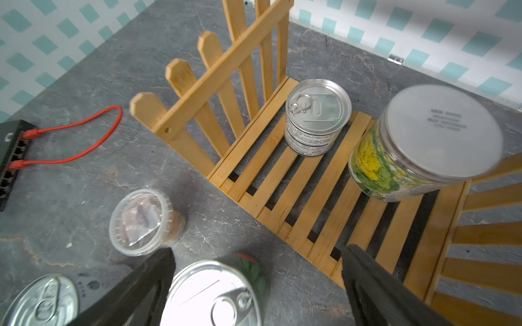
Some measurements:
The gripper needs to line up with the tin can near <318, 101>; what side-to-side move does that take? Answer in a sentence.
Answer: Relative to the jaws, the side-to-side position of the tin can near <318, 101> is 73 mm to the right.
What lateral offset do the fingertips have to make up to be aligned with the jar near <432, 143>? Answer in a sentence.
Answer: Measured left/right from the fingertips, the jar near <432, 143> sits 144 mm to the right.
170 mm forward along the gripper axis — would that still leave it short of the jar near <432, 143>? True or false?
Answer: False.
Does the TCP fall short of the tin can near <318, 101> after 400 mm along its heading? True or false?
Answer: False.
